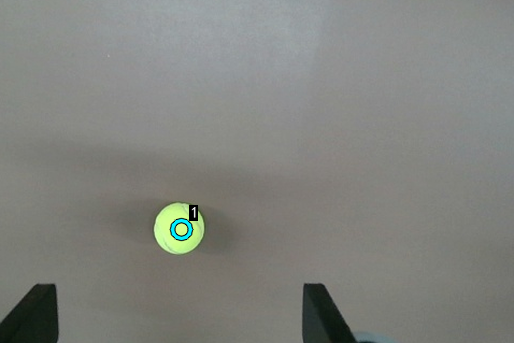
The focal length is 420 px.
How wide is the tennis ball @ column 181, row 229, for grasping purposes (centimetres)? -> I'd estimate 6.6 cm.
